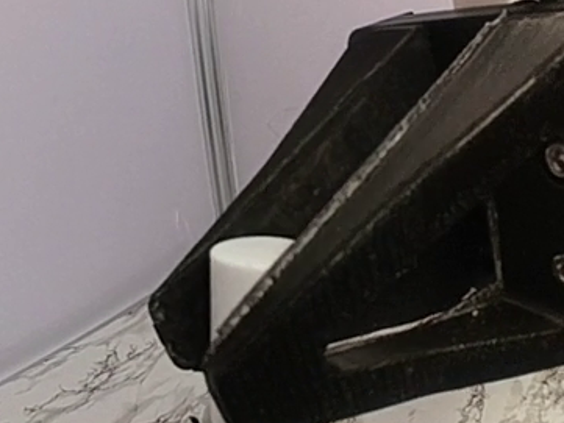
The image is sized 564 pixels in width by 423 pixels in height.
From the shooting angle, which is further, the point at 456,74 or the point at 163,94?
the point at 163,94

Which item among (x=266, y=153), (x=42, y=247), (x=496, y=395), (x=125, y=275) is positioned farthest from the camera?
(x=266, y=153)

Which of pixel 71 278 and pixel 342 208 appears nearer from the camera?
pixel 342 208

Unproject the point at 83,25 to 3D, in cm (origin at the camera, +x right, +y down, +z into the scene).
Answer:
(-27.6, -25.8, 66.8)

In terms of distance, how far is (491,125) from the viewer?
71mm

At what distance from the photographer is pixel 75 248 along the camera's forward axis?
2.302ft

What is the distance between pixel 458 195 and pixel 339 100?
32mm

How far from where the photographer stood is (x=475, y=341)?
0.085 metres

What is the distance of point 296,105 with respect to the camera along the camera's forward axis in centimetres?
82.1

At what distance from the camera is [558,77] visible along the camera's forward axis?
7.1cm

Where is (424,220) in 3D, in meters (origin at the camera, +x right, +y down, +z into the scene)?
(0.020, 0.001, 0.073)

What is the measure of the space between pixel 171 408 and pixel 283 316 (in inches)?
20.37

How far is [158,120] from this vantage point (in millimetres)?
809

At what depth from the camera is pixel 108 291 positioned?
0.758 m

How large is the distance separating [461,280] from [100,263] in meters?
0.703

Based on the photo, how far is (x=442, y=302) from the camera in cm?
10.8

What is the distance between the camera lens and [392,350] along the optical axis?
8.3 cm

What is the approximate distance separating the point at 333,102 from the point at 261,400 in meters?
0.054

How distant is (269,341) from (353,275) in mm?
15

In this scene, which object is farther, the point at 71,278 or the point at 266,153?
the point at 266,153

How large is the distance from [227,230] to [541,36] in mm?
60

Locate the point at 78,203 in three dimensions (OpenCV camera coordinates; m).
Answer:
(-0.283, -0.009, 0.699)

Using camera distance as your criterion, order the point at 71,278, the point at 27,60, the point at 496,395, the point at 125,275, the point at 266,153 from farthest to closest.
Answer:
the point at 266,153
the point at 125,275
the point at 71,278
the point at 27,60
the point at 496,395
